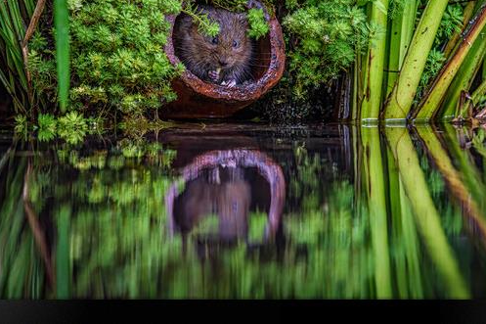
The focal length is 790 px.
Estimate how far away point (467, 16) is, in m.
0.92
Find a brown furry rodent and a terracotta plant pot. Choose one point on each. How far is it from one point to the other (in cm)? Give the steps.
Brown furry rodent: at (216, 49), depth ~ 87.4 cm
Terracotta plant pot: at (223, 95), depth ~ 86.1 cm
Gap across the image ~ 5.1 cm
Depth gap = 87.4 - 86.1 = 1.3 cm
Straight-line distance = sqrt(gap across the image**2 + depth gap**2) = sqrt(5.1**2 + 1.3**2) = 5.3 cm
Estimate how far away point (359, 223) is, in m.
0.55
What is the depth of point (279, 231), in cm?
53.7
